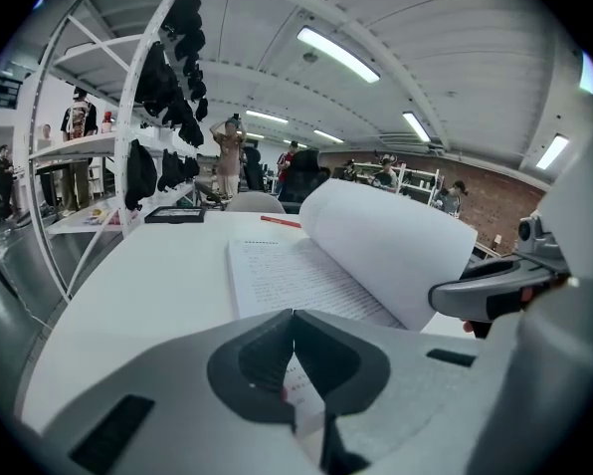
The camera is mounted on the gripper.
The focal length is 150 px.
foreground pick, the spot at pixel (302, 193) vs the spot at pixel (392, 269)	the spot at pixel (392, 269)
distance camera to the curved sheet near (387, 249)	0.161 m
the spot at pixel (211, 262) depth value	0.207 m
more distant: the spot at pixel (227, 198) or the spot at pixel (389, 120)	the spot at pixel (389, 120)
